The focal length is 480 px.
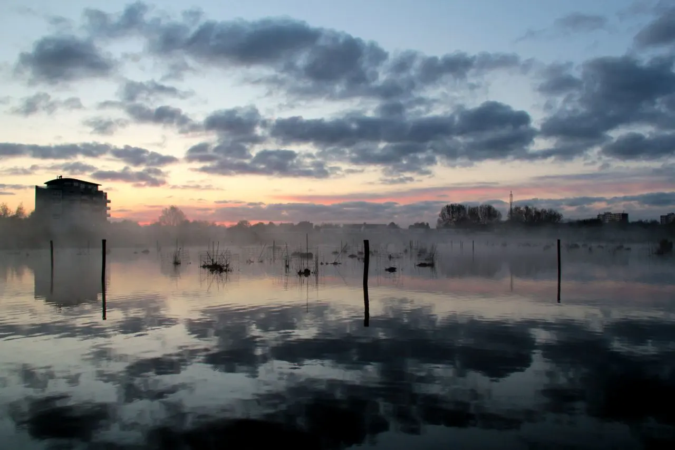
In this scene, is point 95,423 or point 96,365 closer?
point 95,423

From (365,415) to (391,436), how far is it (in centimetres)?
87

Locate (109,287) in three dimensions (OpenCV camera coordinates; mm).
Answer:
(-14656, 4008, 30969)

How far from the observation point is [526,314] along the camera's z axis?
1986 cm

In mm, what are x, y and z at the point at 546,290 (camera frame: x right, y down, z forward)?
(12291, 3844, 28266)

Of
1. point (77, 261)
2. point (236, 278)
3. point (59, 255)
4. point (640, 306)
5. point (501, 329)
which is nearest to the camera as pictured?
point (501, 329)

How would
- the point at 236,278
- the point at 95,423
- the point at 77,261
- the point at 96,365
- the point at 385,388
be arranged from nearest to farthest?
the point at 95,423
the point at 385,388
the point at 96,365
the point at 236,278
the point at 77,261

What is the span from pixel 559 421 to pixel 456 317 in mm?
10781

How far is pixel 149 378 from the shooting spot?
36.1ft

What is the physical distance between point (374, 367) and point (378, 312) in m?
8.98

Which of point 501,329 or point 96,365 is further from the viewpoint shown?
point 501,329

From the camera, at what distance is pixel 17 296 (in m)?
26.5

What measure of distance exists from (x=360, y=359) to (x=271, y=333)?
178 inches

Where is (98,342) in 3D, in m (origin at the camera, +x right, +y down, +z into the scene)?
(-7.35, 3.60, 14.77)

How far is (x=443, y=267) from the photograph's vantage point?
159ft

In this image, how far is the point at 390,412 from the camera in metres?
8.88

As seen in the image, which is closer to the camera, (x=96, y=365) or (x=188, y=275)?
(x=96, y=365)

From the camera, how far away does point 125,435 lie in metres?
7.92

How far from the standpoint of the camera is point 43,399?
9648 millimetres

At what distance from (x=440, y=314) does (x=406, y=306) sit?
2670 millimetres

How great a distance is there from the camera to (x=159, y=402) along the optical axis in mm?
9406

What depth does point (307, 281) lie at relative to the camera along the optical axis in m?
34.8

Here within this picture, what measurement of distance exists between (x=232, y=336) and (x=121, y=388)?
17.9ft
